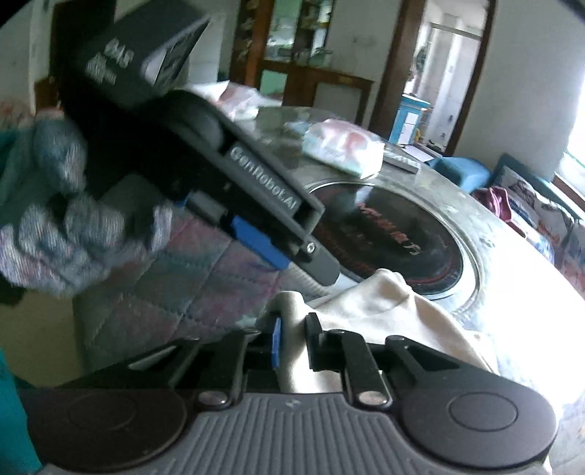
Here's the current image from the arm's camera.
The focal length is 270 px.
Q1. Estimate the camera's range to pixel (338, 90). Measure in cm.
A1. That's 229.2 centimetres.

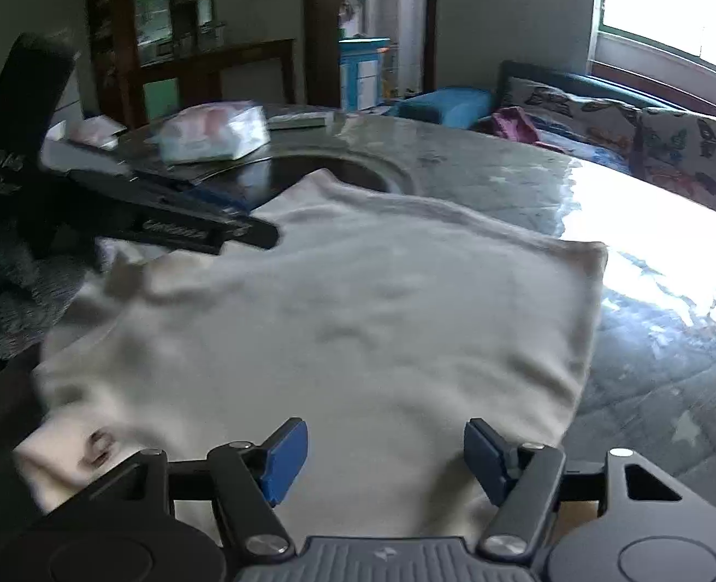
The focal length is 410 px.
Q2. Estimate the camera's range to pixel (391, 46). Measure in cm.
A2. That's 361.1 centimetres.

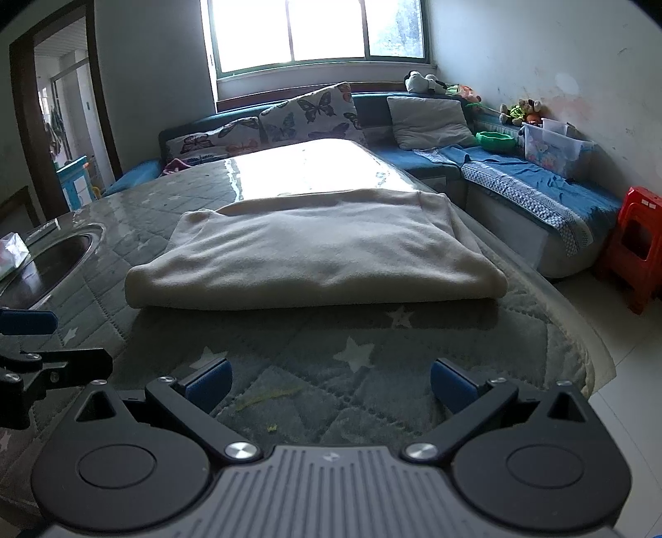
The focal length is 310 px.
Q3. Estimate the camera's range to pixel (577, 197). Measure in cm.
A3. That's 106.4 centimetres.

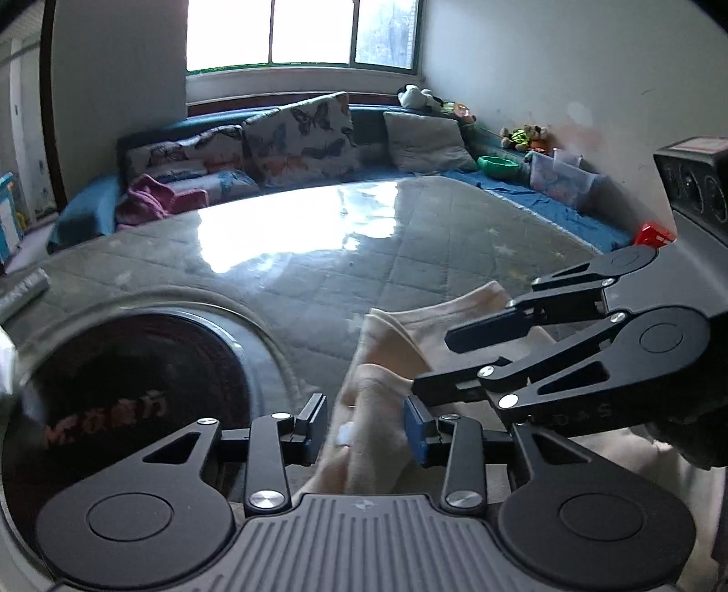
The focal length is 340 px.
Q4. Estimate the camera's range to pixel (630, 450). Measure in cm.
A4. That's 15.7 centimetres.

